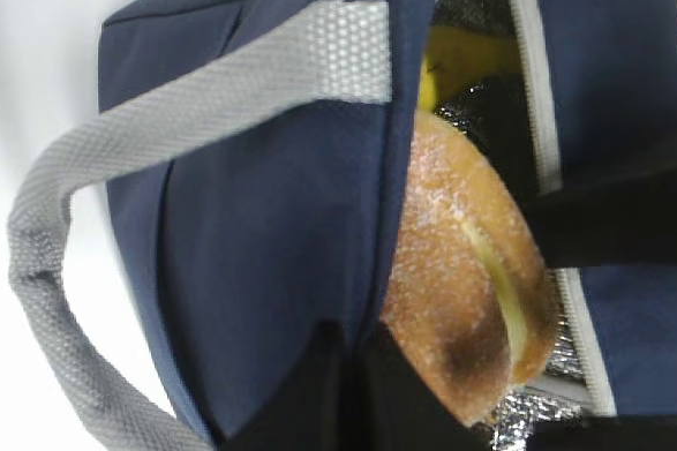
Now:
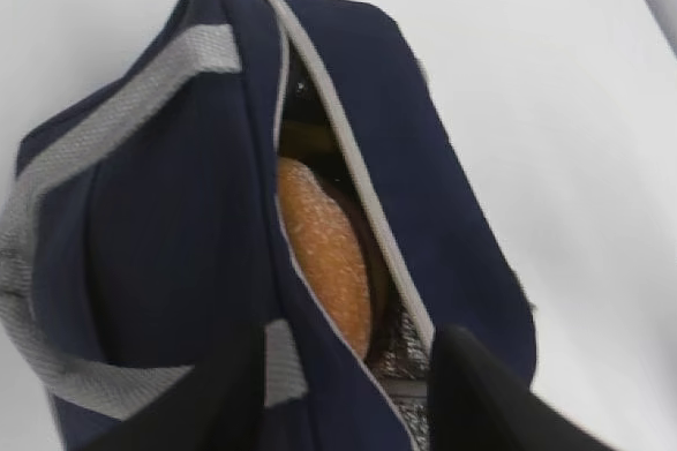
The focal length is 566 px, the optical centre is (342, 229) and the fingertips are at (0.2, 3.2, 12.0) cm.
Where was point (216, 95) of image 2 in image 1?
[339, 138]
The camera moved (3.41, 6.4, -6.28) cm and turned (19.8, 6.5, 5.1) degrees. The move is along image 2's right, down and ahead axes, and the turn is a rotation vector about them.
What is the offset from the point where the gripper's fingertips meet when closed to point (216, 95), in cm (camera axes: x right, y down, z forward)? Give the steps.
Same point in image 1: (339, 138)
Lens distortion: small
Without the rotation = (339, 138) rotated by (-19.8, -6.5, -5.1) degrees = (274, 339)
Shift in y = 339 − 95 = 244 px
Pixels from centre = 339 − 229 = 110 px
Depth = (focal length × move down − pixels from centre × move ahead) ÷ shift = (566 × 6.4 − 110 × (-6.28)) ÷ 244 = (3622.4 − (-690.8)) ÷ 244 = 4313.2 ÷ 244 = 17.7 cm
Right of the camera = (x − centre x) × depth ÷ focal length = (216 − 342) × 17.7 ÷ 566 = -3.9 cm
Down from the camera = (y − centre y) × depth ÷ focal length = (95 − 229) × 17.7 ÷ 566 = -4.2 cm
Offset = (right, down, depth) − fingertips = (-3.9, -4.2, 17.7) − (0.2, 3.2, 12.0) = (-4.1, -7.4, 5.7) cm
Is that point where the fingertips would close? no
